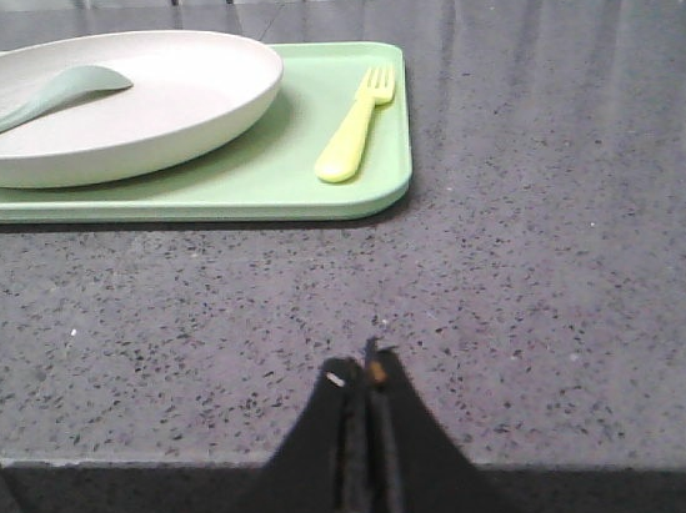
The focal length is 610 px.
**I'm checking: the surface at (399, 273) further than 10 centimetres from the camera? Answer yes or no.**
yes

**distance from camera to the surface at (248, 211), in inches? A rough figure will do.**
11

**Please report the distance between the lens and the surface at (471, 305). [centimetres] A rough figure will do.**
23

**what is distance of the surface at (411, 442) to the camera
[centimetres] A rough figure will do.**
8

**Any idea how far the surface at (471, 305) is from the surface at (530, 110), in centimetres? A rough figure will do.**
21

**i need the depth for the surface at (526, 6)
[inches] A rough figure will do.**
24

